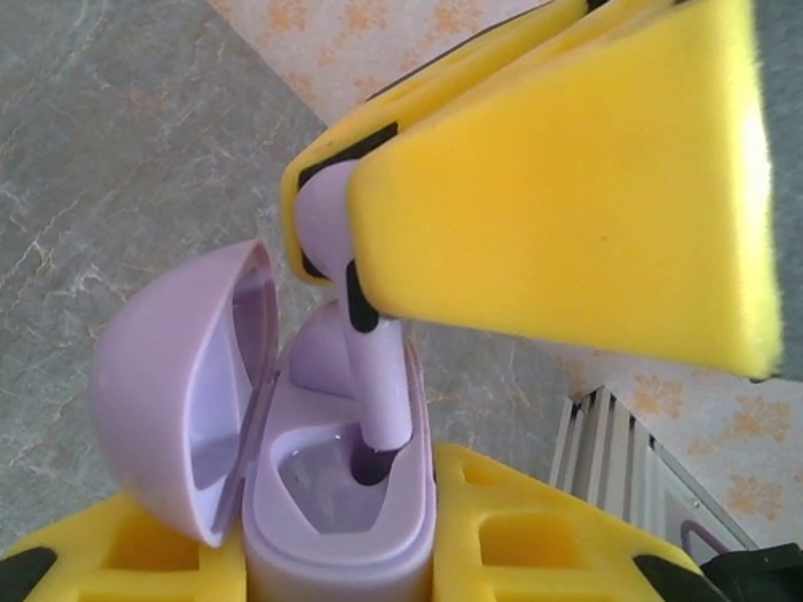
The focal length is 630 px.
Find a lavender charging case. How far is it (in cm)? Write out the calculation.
Position in the image: (220, 427)
Edge pixels: (97, 435), (427, 435)
Size in pixels = 427 - 97 = 330 px
True size ≈ 3.7 cm
Distance from the camera = focal length × true size / size in pixels = 630 × 3.7 / 330 = 7.1 cm
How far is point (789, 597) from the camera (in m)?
0.323
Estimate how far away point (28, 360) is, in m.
0.300
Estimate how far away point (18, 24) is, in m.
0.445
